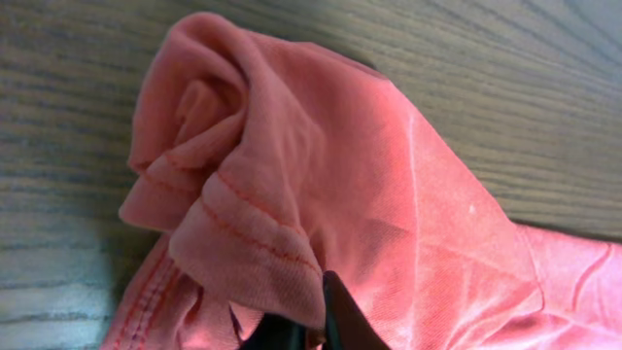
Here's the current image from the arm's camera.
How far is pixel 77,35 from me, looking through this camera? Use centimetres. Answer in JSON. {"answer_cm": 9.7}
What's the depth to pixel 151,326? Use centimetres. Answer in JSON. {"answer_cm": 10.0}
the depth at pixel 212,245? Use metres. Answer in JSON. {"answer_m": 0.086}
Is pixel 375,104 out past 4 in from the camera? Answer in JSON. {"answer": true}
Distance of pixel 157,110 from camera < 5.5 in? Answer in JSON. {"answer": true}
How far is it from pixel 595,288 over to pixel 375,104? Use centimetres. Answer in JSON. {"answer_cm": 19.2}
